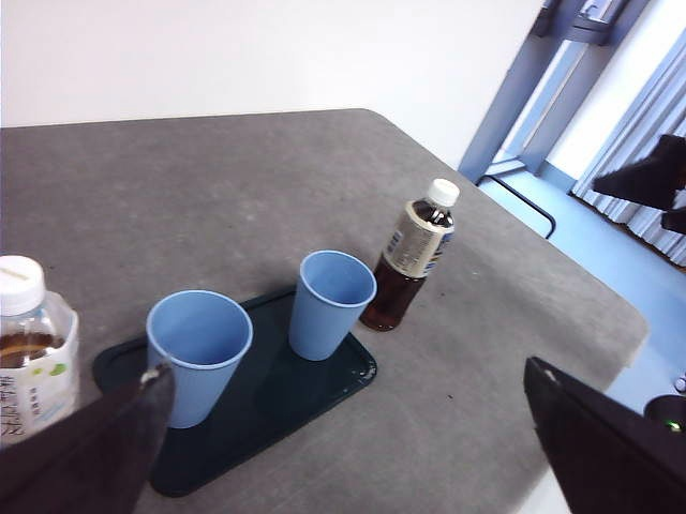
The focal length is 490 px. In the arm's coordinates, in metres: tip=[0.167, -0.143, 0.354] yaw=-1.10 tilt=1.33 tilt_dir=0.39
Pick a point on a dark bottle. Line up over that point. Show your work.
Dark bottle: at (413, 258)
Going straight down, the gripper lands: below the image
Error right in the image ≈ 0.131 m
Error up in the image ≈ 0.368 m
Image right, in the arm's axes = (cos(yaw), sin(yaw)) = (cos(-1.10), sin(-1.10)) = (0.454, -0.891)
Image up, in the arm's axes = (-sin(yaw), cos(yaw)) = (0.891, 0.454)
Move = error right * image right + error up * image up = 0.131 * (0.454, -0.891) + 0.368 * (0.891, 0.454) = (0.387, 0.050) m
Goal = tip + move = (0.167, -0.143) + (0.387, 0.050) = (0.554, -0.093) m
Distance to move = sqrt(0.387^2 + 0.050^2) = 0.390 m
Lined up before moving (within 0.02 m)? 0.390 >= 0.02, so no
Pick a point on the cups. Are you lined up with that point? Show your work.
Cups: at (198, 354)
Going straight down, the gripper lands: below the image
Error right in the image ≈ -0.069 m
Error up in the image ≈ 0.238 m
Image right, in the arm's axes = (cos(yaw), sin(yaw)) = (cos(-1.10), sin(-1.10)) = (0.454, -0.891)
Image up, in the arm's axes = (-sin(yaw), cos(yaw)) = (0.891, 0.454)
Move = error right * image right + error up * image up = -0.069 * (0.454, -0.891) + 0.238 * (0.891, 0.454) = (0.181, 0.170) m
Goal = tip + move = (0.167, -0.143) + (0.181, 0.170) = (0.348, 0.027) m
Distance to move = sqrt(0.181^2 + 0.170^2) = 0.248 m
Lined up (within 0.02 m)? 0.248 >= 0.02, so no
